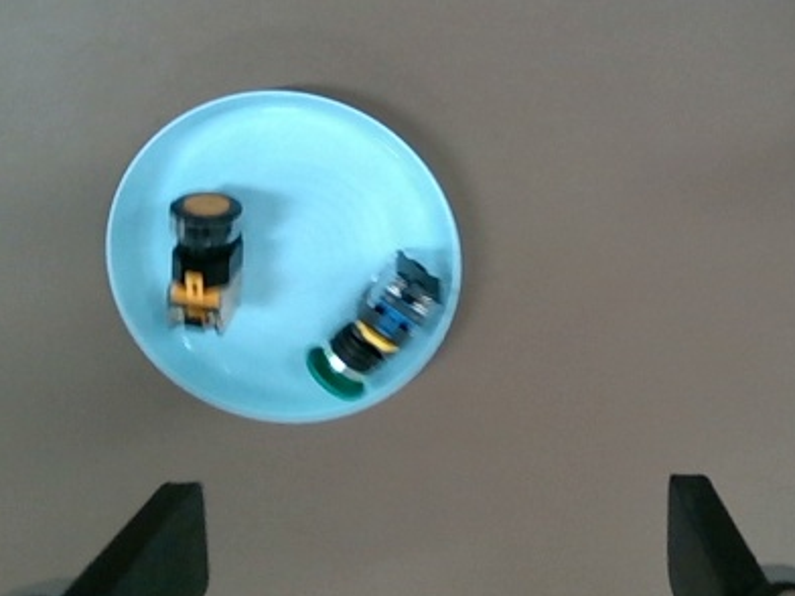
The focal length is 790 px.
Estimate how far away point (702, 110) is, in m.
0.423
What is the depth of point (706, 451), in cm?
47.8
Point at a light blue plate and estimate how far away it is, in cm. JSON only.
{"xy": [333, 191], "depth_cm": 42.5}
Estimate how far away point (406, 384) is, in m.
0.458
